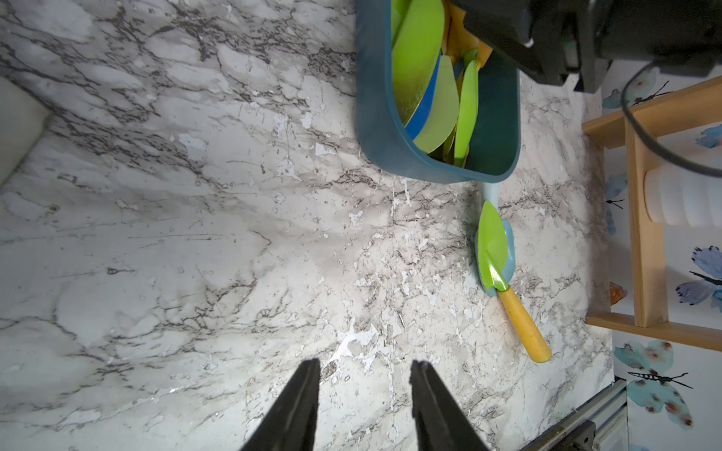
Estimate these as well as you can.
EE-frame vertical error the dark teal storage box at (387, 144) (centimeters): up 5.6
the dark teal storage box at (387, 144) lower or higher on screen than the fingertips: higher
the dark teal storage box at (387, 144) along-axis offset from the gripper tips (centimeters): 13.4
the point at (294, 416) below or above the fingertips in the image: below
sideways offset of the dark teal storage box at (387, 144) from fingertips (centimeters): right 1.8
